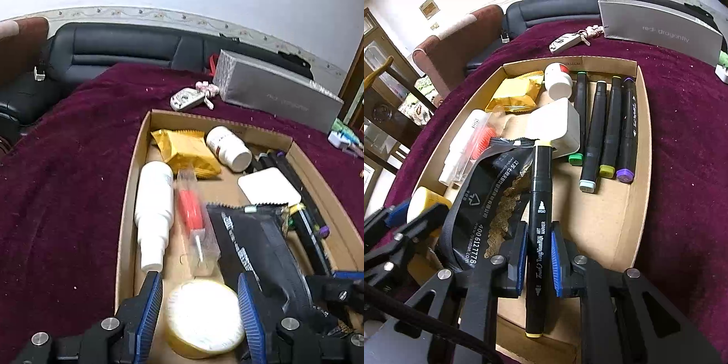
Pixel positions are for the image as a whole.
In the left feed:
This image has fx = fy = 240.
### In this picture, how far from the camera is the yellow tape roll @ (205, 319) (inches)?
Roughly 4.0 inches

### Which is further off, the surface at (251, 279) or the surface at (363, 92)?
The surface at (363, 92)

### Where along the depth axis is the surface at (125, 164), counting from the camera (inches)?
Roughly 9.5 inches

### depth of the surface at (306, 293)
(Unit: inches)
Roughly 3.9 inches

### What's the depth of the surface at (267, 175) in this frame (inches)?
Roughly 8.4 inches

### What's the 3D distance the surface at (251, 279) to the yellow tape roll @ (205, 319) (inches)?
Roughly 1.2 inches

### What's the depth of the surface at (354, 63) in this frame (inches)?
Roughly 49.3 inches

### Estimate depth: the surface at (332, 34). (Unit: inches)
Roughly 51.9 inches

